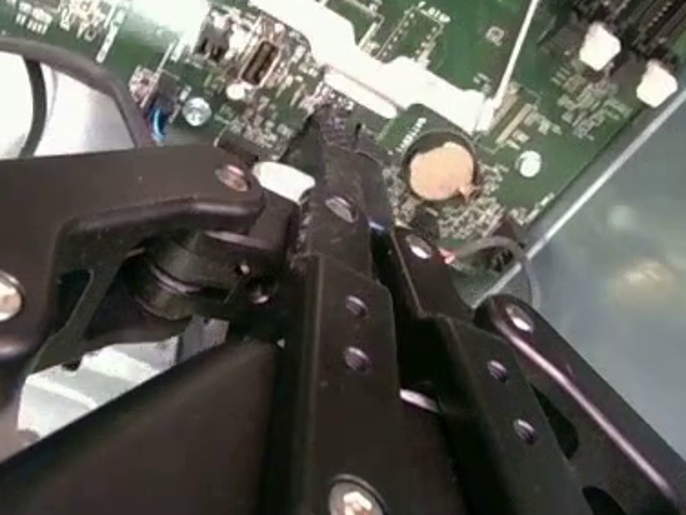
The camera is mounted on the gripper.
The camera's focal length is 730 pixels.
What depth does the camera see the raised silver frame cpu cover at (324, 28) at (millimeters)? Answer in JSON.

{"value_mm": 144}

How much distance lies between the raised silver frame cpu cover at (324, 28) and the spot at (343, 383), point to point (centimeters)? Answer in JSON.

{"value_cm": 8.8}

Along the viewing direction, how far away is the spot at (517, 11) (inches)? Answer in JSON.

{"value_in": 7.6}

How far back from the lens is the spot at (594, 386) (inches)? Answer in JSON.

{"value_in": 4.5}

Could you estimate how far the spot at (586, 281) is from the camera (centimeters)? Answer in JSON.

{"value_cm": 21.1}

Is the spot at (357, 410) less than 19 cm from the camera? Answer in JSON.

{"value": true}

